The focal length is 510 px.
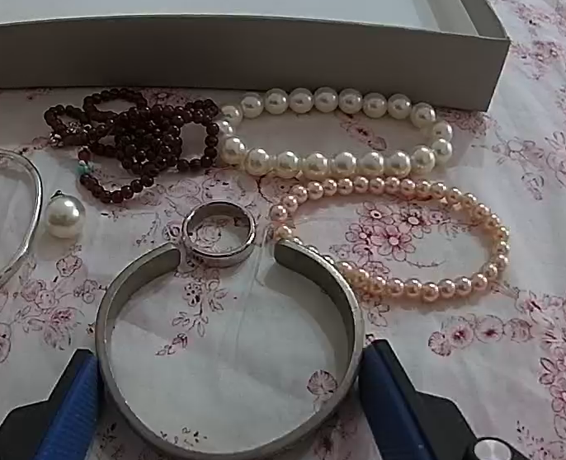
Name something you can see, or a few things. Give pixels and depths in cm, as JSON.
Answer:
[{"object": "steel cuff", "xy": [230, 348], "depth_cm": 12.8}]

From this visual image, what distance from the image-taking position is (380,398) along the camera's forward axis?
0.331 feet

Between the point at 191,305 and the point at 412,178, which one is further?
the point at 412,178

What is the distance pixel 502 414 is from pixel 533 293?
0.042 m

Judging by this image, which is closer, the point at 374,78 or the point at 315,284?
the point at 315,284

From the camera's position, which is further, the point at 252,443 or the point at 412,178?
the point at 412,178

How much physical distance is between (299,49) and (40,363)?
5.25 inches

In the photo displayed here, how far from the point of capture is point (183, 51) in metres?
0.176

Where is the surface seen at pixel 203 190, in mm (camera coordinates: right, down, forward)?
(-25, -13, 162)

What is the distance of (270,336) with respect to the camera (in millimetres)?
131

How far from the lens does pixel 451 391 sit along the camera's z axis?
0.123 meters

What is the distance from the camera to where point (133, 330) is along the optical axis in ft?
0.426

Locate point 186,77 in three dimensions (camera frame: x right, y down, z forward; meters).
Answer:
(-0.036, -0.058, 0.187)

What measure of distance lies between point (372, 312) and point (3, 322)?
0.340 ft

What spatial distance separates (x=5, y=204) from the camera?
15.4 cm

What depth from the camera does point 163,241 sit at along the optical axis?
0.148 metres

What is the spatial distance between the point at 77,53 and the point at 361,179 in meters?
0.117

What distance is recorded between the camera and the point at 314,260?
14.1 centimetres
